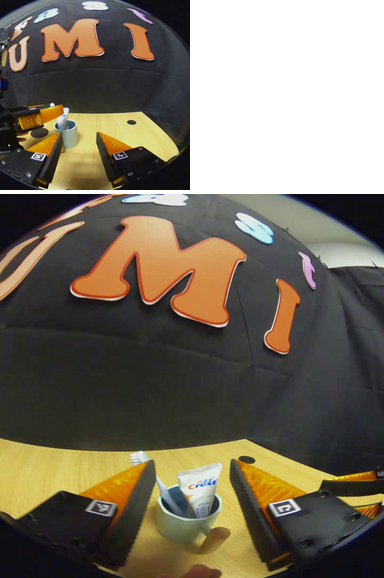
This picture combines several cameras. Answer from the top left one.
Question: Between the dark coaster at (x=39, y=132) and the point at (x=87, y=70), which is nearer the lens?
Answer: The dark coaster at (x=39, y=132), it seems.

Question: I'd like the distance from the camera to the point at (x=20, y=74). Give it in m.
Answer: Approximately 0.435 m.

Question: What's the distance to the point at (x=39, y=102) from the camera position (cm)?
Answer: The depth is 52.0 cm.

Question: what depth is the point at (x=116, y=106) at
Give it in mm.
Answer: Maybe 529 mm.

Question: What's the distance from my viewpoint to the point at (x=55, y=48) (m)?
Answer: Roughly 0.391 m from the viewpoint.

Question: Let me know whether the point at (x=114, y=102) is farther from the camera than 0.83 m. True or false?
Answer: false

